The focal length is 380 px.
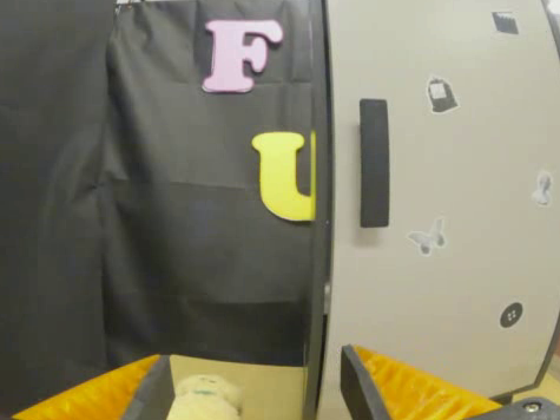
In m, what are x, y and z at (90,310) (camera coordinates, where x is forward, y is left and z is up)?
(1.108, 0.616, -0.405)

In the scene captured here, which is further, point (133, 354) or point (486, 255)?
point (133, 354)

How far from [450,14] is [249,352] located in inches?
46.92

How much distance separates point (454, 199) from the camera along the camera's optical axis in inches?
18.10

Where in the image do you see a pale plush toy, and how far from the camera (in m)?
(204,412), 0.584 m

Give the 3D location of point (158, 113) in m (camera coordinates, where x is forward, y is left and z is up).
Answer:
(1.238, 0.429, 0.380)

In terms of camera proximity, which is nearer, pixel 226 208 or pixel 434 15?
pixel 434 15

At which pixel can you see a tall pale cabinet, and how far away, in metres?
[446,177], 0.457 metres

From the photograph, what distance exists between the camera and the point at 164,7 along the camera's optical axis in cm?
131.7

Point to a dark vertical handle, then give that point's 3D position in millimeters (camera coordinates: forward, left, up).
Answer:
(375, 162), at (425, -112, 60)

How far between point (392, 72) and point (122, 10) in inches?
54.20

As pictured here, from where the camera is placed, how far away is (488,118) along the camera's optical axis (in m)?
0.453

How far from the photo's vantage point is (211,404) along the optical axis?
609mm

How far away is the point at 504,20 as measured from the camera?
44.2 centimetres

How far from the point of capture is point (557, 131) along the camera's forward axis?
1.490ft

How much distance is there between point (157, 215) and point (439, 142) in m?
0.969

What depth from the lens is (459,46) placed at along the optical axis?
444 millimetres

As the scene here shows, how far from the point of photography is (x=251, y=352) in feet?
3.904

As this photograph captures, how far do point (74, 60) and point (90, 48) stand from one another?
115mm
